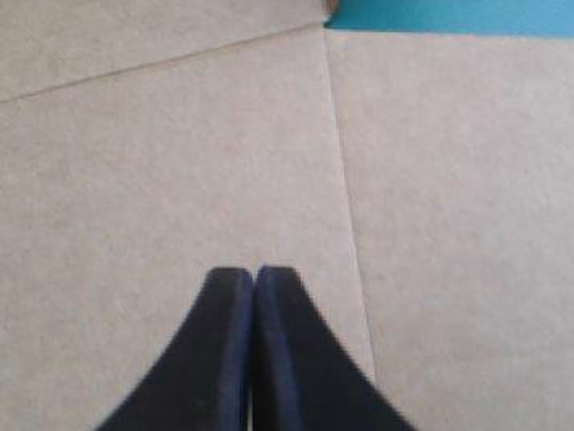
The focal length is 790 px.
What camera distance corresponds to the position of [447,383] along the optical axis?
22.9 cm

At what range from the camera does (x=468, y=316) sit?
9.06 inches

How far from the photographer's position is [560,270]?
0.737 ft

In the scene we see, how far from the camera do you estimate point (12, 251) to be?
27.7 cm

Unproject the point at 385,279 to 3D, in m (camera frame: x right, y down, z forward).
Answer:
(0.028, 0.018, 0.238)

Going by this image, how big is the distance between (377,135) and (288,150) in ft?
0.093

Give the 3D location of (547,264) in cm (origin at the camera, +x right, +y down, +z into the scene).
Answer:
(7.1, 1.3, 22.6)

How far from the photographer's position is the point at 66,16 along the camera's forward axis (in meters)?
0.283

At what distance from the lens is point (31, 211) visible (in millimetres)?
276

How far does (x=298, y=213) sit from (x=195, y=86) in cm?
5.7

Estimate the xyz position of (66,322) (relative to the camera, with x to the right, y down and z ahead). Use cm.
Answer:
(-7.3, 3.5, 26.7)

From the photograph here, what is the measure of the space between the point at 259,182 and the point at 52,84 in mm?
89

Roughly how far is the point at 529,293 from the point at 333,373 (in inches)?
5.84

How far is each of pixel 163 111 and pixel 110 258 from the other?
0.170ft

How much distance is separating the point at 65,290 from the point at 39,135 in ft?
0.184

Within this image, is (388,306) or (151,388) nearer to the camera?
(151,388)

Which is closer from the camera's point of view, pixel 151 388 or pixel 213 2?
pixel 151 388

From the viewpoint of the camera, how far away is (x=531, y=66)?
233 millimetres

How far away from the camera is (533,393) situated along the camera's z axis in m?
0.223

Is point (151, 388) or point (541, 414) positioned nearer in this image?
point (151, 388)

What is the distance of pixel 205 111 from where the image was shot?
0.262 m
